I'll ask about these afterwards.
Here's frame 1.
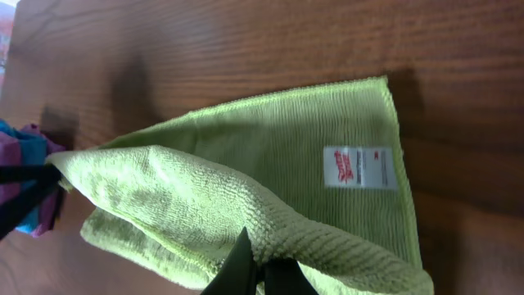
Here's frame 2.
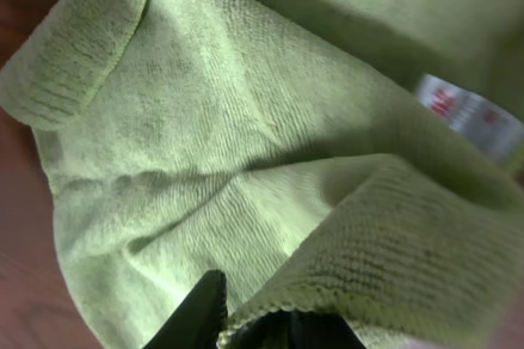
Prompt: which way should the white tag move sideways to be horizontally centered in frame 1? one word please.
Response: Left

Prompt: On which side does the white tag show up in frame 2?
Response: Right

